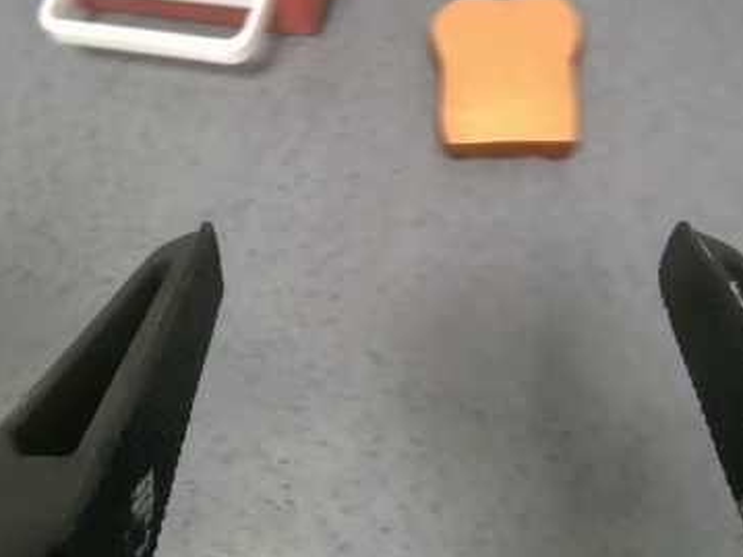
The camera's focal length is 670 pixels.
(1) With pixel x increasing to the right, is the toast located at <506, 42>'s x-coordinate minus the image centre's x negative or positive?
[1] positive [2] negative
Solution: 1
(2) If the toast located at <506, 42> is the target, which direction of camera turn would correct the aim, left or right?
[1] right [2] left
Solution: 1
